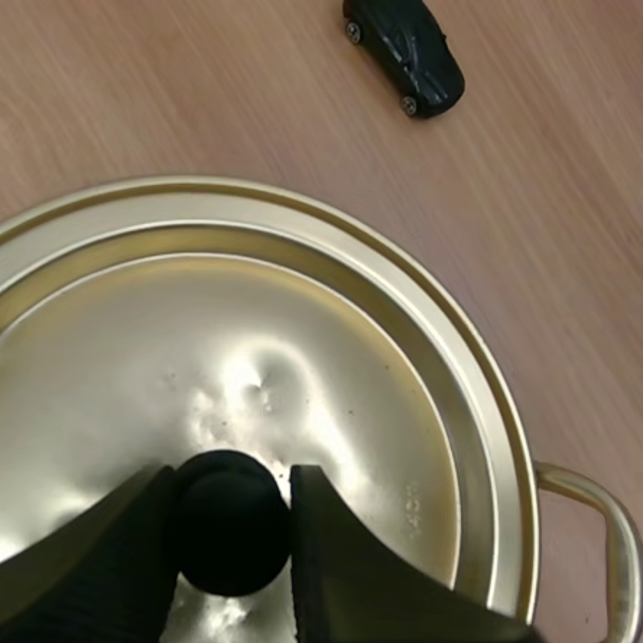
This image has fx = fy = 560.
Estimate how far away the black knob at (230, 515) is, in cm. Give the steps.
True size ~ 3.0 cm
Edges: (230, 450), (230, 596)
Size in the image = 596 - 450 = 146 px
Depth = focal length * true size / size in the image = 560 * 3.0 / 146 = 11.5 cm
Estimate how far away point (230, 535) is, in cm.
11.6
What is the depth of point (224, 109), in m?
0.23
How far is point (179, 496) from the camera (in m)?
0.12
